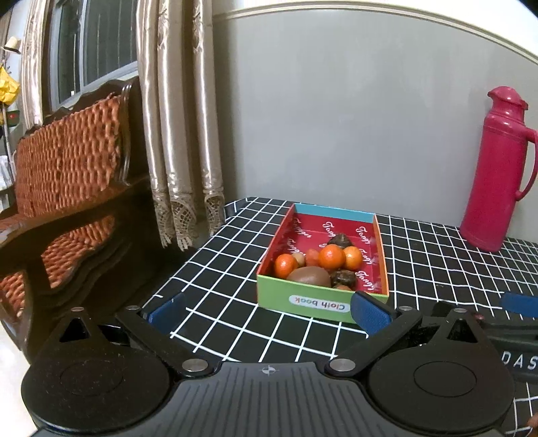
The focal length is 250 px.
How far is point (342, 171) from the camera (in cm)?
62.9
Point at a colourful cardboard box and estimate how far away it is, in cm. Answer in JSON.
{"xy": [302, 300], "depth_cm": 30.8}
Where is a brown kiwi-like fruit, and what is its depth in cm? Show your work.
Location: (308, 276)
Edges: (291, 272), (329, 277)
Span in pixels = √((329 - 291)² + (277 - 272)²) = 38 px
Physical span ≈ 5.4 cm
Distance = focal length × physical span / span in pixels = 250 × 5.4 / 38 = 35.5 cm
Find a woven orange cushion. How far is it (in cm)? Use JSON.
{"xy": [67, 189], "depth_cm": 78.1}
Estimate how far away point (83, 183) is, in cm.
72.4
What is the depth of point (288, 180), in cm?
69.7
